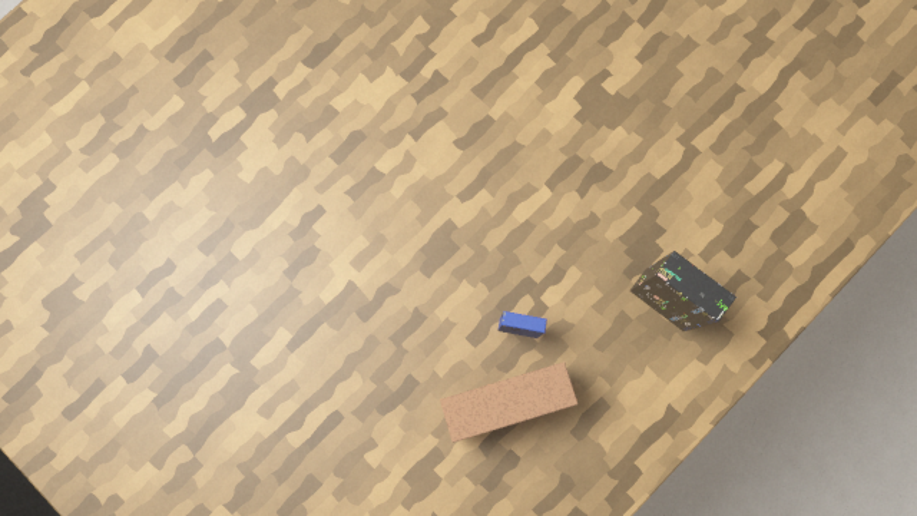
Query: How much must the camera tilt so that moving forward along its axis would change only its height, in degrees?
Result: 9
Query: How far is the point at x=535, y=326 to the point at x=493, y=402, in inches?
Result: 3.0
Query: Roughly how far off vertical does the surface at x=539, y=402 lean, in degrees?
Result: 90
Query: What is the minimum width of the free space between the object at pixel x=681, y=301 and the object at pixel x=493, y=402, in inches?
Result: 4.1
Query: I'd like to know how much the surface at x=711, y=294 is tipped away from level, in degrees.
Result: 0
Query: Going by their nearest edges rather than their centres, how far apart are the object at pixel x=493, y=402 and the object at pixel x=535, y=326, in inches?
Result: 1.1
